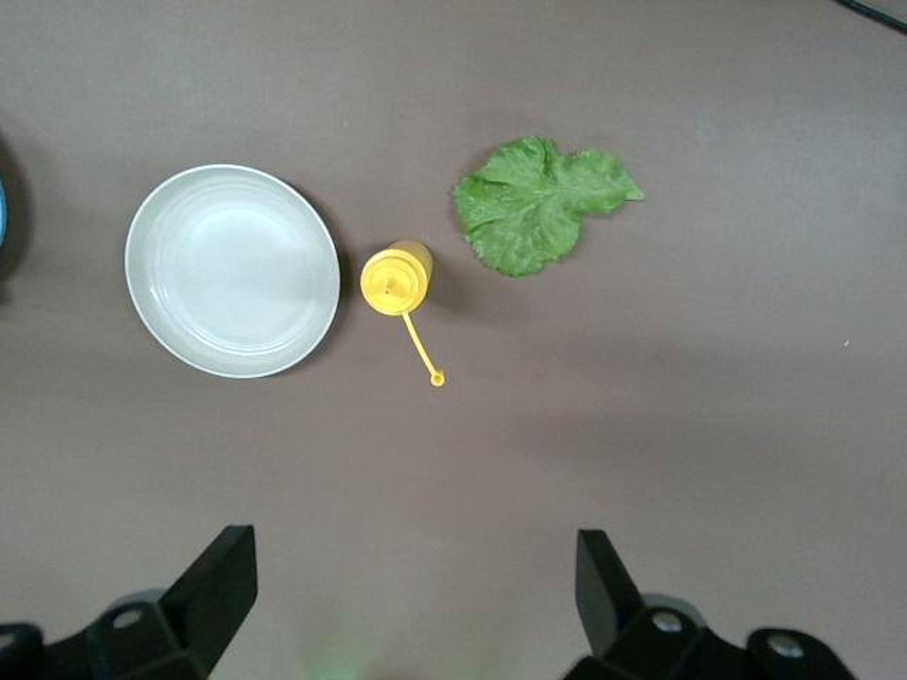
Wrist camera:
**The leaf located at column 525, row 204, left or right of the fingertips, and how much?
(A) 77 millimetres right
(B) 77 millimetres left**
A

**Project the fingertip-to-leaf located at column 525, row 204 vector onto the approach axis: how long is it?
(A) 360 millimetres
(B) 245 millimetres**
A

**In the image seen by the wrist camera, must the arm shift upward or downward to aim at the leaf located at column 525, row 204?
(A) up
(B) down**
A

